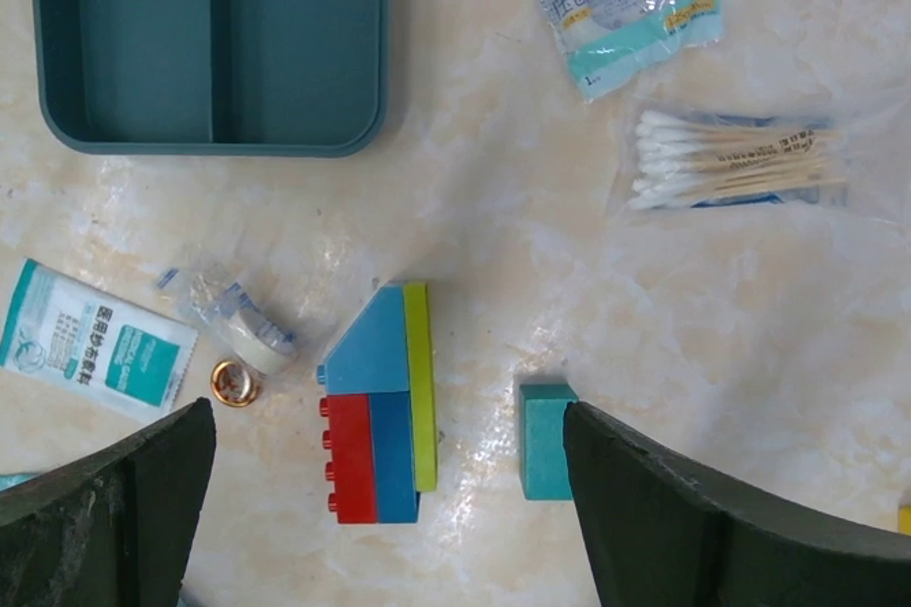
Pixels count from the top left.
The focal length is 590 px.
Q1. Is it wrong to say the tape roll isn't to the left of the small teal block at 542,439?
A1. yes

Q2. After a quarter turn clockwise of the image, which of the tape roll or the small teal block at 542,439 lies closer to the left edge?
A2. the small teal block

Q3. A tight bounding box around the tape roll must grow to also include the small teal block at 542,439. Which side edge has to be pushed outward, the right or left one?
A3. right

